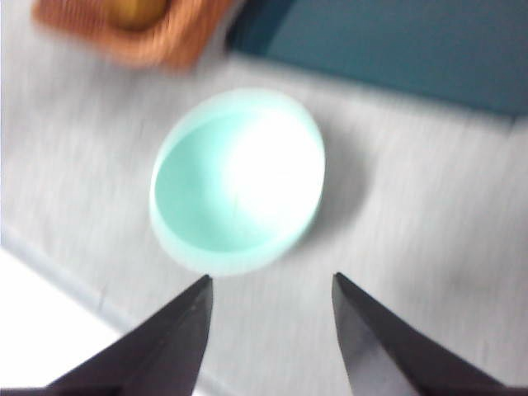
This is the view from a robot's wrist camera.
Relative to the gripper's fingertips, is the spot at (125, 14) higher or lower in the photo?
higher
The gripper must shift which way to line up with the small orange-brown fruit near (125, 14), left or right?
left
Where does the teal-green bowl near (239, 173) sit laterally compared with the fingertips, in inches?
left by 1.0 in
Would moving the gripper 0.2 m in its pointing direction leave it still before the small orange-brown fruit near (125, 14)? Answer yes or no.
yes
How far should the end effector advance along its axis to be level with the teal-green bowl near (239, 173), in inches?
7.3 in
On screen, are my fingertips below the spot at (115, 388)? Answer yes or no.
no
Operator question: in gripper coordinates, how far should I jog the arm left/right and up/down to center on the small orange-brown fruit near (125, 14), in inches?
left by 5.4 in, then up by 4.1 in
